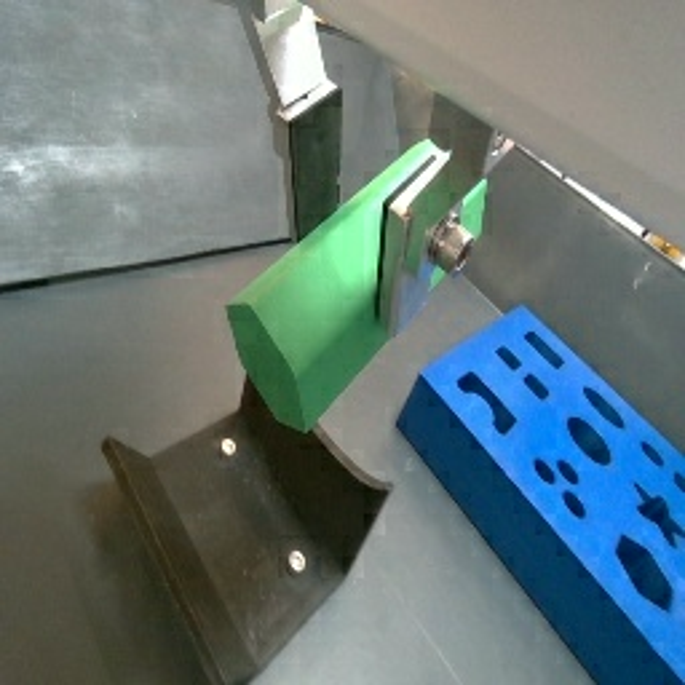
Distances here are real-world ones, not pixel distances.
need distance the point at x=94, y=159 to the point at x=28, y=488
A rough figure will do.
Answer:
22 cm
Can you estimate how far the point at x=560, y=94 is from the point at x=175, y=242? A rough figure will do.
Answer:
39 cm
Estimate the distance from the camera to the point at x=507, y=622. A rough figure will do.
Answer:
29 cm
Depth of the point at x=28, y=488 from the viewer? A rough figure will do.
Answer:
24 cm
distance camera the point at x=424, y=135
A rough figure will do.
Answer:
65 cm
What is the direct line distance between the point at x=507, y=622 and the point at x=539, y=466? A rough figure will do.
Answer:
10 cm
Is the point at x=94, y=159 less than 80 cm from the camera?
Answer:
yep
